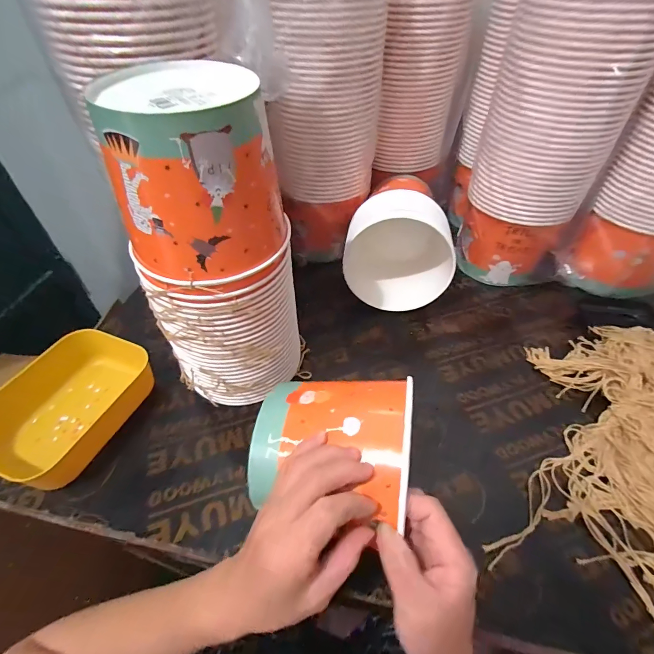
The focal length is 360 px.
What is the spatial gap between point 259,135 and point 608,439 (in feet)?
1.669

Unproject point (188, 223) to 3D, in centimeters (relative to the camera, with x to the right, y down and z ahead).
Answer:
(-11.3, -8.4, 28.9)

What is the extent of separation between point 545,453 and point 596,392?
12.1 cm

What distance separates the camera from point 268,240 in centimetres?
33.9

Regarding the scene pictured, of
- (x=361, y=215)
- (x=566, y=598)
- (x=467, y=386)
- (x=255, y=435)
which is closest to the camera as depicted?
(x=255, y=435)

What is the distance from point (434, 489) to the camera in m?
0.417

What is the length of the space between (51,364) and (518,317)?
0.725 meters

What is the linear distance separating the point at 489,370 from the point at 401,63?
18.94 inches

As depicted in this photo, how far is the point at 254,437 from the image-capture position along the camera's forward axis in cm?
31.4

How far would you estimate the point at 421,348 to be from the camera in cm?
55.3

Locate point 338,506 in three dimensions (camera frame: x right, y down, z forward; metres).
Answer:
(0.007, 0.121, 0.236)

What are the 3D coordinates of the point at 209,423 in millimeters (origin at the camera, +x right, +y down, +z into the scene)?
(-152, 126, 456)

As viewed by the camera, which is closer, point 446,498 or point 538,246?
point 446,498

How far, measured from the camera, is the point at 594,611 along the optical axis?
1.111 feet

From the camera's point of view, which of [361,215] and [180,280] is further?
[361,215]

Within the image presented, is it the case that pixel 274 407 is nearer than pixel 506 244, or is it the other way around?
pixel 274 407

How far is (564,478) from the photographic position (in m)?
0.410

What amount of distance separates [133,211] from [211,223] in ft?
0.209

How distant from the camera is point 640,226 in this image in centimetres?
52.4

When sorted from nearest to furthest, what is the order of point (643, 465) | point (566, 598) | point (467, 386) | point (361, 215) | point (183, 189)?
point (183, 189) < point (566, 598) < point (643, 465) < point (467, 386) < point (361, 215)

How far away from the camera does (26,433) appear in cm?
45.0

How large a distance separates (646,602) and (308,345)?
0.448 metres

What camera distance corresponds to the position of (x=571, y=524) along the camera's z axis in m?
0.381
